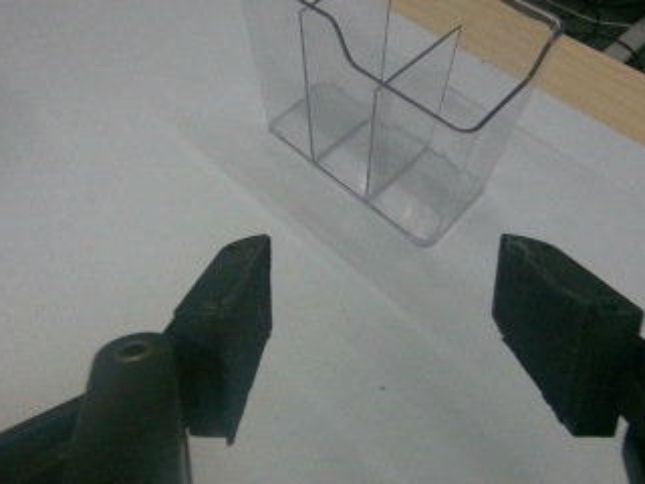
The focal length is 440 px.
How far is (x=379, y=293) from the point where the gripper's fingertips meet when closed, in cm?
11.0

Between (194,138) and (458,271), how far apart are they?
0.176 m

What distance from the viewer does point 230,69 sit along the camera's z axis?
0.997 feet

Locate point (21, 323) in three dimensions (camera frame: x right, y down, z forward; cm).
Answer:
(-14.5, 4.0, 21.8)

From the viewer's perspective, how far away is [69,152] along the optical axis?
0.271 metres

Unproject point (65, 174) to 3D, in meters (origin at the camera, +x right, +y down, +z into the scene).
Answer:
(-0.150, -0.040, 0.263)

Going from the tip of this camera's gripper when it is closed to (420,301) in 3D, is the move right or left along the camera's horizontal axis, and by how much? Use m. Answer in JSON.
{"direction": "right", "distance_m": 0.034}

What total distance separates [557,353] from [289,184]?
19.5 cm

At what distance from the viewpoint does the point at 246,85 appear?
0.295 m

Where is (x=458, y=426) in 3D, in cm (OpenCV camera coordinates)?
(5.9, 8.0, 18.7)

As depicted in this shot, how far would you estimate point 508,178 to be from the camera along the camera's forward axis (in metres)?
0.251

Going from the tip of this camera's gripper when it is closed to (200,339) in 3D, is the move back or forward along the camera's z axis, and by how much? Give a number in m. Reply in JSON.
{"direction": "back", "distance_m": 0.042}

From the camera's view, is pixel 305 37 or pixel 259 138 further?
pixel 259 138

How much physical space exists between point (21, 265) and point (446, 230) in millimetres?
223

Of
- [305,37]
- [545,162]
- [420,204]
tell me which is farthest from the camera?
[545,162]

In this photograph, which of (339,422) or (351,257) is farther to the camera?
(351,257)

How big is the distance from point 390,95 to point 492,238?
10.5 centimetres

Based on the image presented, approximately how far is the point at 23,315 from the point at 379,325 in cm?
17.4

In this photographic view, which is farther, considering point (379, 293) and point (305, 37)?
point (379, 293)

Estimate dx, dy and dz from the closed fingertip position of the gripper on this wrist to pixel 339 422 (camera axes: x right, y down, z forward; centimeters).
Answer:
(-0.7, 7.2, 7.8)

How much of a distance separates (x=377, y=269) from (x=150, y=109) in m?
0.181

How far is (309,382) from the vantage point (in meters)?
0.199

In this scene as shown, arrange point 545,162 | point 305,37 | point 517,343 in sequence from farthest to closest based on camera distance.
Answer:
point 545,162, point 305,37, point 517,343

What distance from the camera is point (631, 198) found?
241mm

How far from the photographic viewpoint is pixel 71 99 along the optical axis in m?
0.293

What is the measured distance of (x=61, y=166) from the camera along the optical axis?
266mm

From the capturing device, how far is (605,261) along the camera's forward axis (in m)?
0.223
